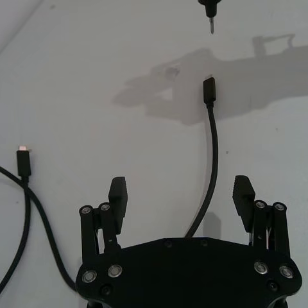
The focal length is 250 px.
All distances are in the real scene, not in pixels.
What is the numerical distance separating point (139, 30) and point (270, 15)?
18.9 centimetres

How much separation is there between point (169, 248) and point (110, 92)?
257mm

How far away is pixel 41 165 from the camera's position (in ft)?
0.98

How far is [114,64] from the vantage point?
1.167 ft

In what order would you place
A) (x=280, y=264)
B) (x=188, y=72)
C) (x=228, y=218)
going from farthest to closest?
(x=188, y=72), (x=228, y=218), (x=280, y=264)

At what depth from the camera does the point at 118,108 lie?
310 mm

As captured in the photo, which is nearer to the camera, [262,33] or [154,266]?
[154,266]

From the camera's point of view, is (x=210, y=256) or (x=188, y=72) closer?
(x=210, y=256)

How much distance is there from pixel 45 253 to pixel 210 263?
201 millimetres

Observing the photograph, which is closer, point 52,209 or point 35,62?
point 52,209

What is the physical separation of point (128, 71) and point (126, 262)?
284 millimetres

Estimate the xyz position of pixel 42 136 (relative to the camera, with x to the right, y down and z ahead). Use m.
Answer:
(-0.136, -0.021, 0.319)

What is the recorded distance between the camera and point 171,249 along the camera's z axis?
109 mm

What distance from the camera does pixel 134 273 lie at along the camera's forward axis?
0.327 ft

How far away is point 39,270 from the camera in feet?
0.79

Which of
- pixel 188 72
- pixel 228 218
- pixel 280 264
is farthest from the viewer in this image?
pixel 188 72

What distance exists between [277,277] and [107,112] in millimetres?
259

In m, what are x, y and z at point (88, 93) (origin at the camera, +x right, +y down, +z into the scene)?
(-0.086, -0.079, 0.337)

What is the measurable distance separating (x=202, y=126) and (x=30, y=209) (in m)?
0.20

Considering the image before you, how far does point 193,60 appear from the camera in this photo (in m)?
0.32

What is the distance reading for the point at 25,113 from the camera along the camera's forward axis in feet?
1.13

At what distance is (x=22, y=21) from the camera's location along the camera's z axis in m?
0.47

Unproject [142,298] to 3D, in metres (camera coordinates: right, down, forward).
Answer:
(-0.004, 0.052, 0.090)
